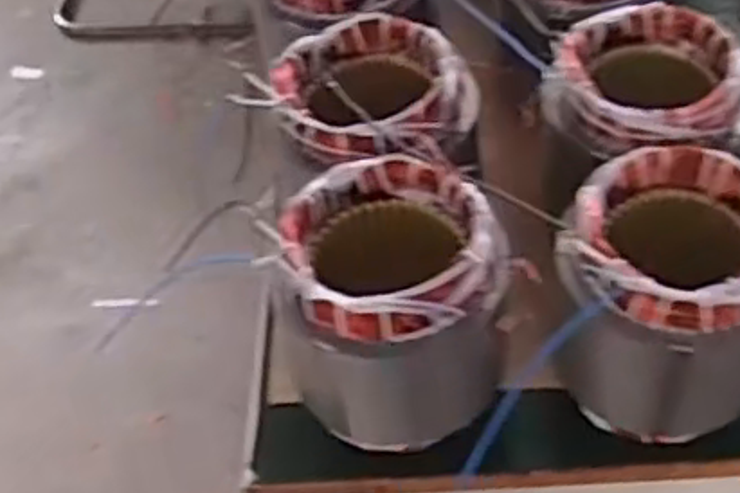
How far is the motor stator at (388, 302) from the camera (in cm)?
71.3
